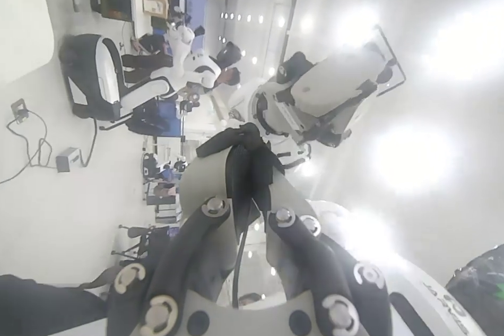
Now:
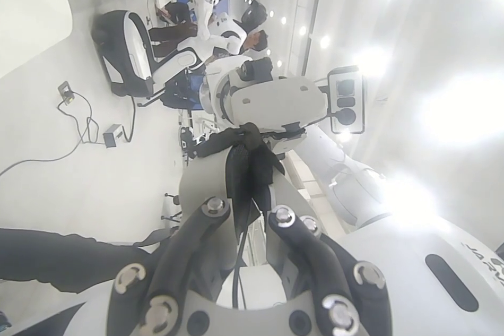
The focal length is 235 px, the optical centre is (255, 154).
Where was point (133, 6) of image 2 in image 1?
[108, 32]
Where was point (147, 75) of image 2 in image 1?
[115, 99]
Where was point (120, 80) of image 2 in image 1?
[84, 102]
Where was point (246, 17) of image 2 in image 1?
[222, 55]
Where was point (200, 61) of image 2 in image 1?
[173, 90]
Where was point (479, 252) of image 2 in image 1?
[434, 289]
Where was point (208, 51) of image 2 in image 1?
[181, 82]
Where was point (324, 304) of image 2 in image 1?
on the gripper
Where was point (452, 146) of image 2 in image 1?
[402, 185]
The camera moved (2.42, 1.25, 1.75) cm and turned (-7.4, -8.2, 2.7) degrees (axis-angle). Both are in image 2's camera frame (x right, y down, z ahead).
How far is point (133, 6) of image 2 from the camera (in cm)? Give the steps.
Match in image 1: (108, 32)
Lens distortion: small
With the camera's turn undone = (108, 32) rotated by (7.4, 8.2, -2.7) degrees = (136, 9)
Parallax in x = 136 - 133 = 3 px, too small to triangulate
Depth ≈ 290.3 cm
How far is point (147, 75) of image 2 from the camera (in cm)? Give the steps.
Match in image 1: (115, 99)
Lens distortion: small
With the camera's turn undone = (115, 99) rotated by (7.4, 8.2, -2.7) degrees = (150, 77)
Parallax in x = 150 - 147 = 3 px, too small to triangulate
Depth ≈ 211.0 cm
